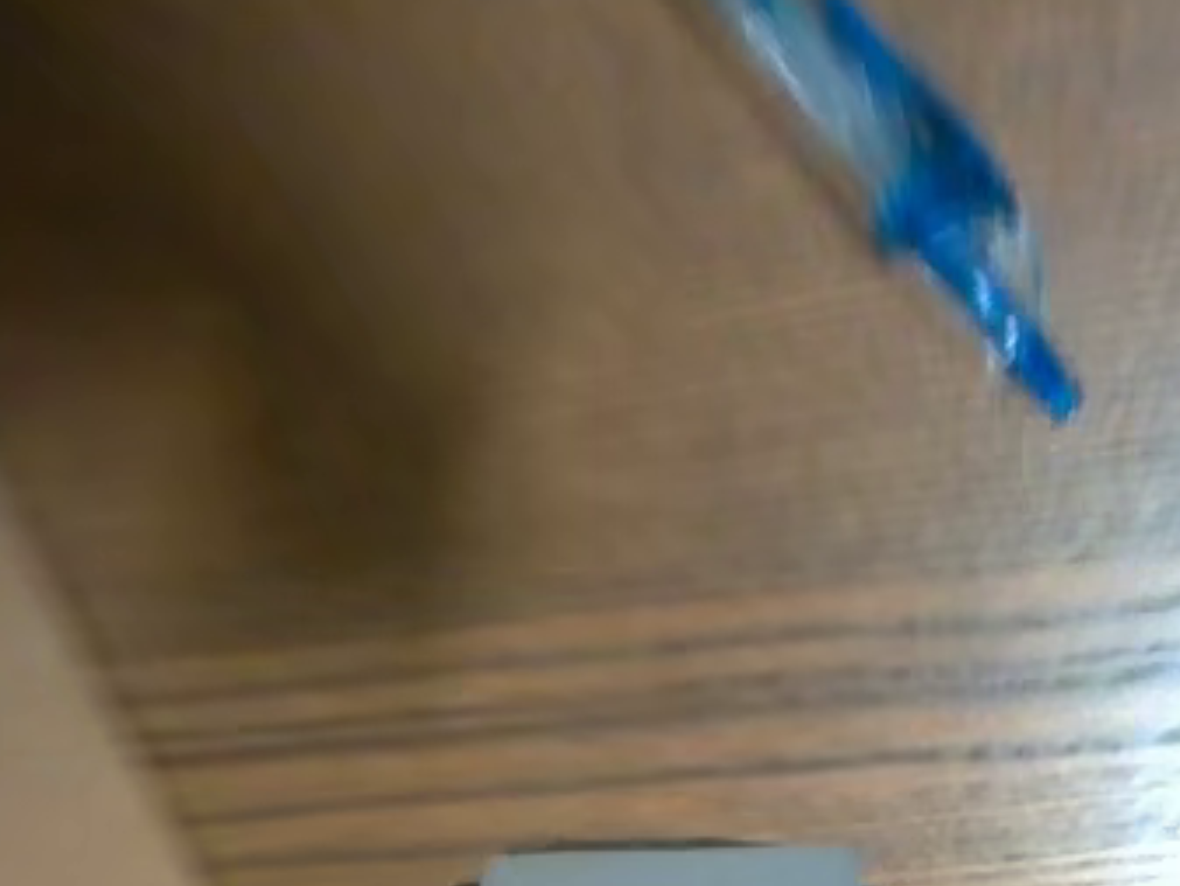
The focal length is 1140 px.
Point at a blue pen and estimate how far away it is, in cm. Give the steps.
Pixel: (901, 141)
Endpoints: (833, 162), (931, 88)
Size in the image = √((931 − 833)² + (162 − 88)²) = 123 px
True size ≈ 1.4 cm
Distance = focal length × true size / size in the image = 1140 × 1.4 / 123 = 13.0 cm
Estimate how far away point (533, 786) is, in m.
0.166
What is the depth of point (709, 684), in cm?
15.8
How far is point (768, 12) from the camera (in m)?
0.129
